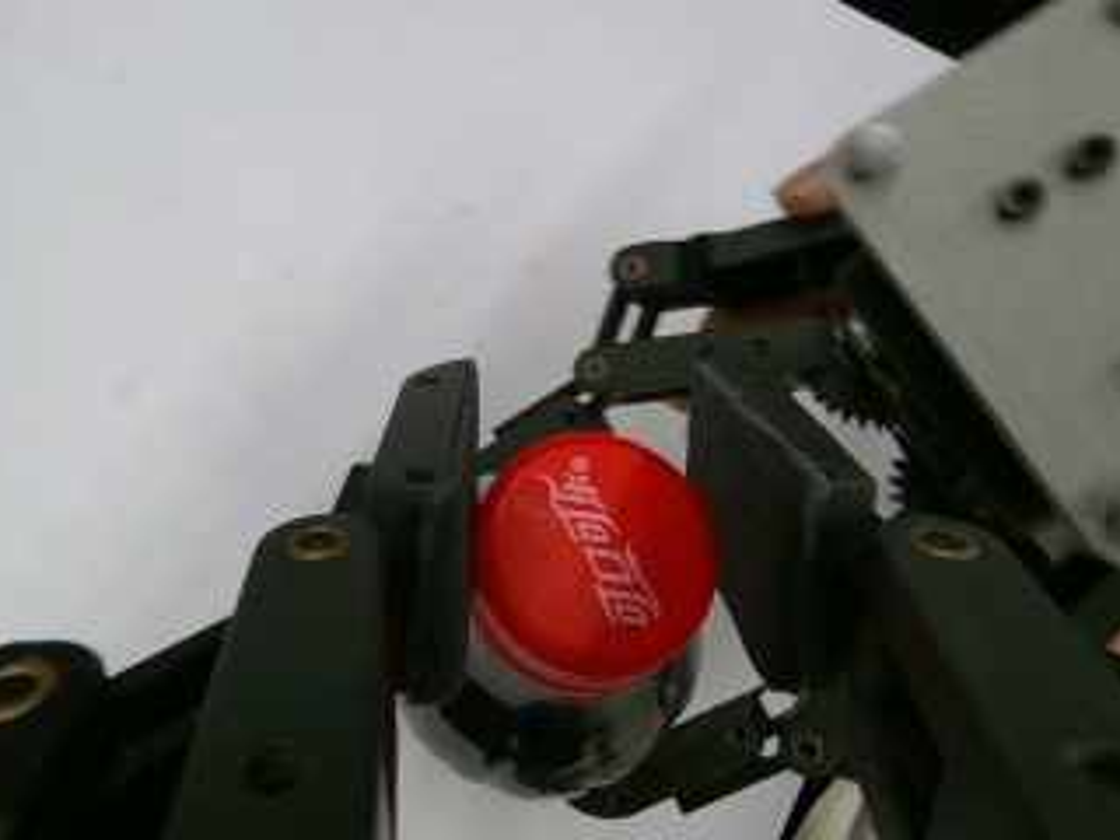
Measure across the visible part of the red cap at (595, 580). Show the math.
Actual span ~ 3.2 cm
Edges: (595, 435), (595, 694)
Span in the image = 694 - 435 = 259 px
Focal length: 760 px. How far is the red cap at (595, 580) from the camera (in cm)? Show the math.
Distance = focal length * actual span / span in the image = 760 * 3.2 / 259 = 9.4 cm
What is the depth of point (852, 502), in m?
0.08
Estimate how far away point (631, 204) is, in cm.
35.0
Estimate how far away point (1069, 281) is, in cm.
8.6
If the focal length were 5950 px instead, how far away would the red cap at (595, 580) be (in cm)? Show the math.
Distance = focal length * actual span / span in the image = 5950 * 3.2 / 259 = 73.5 cm
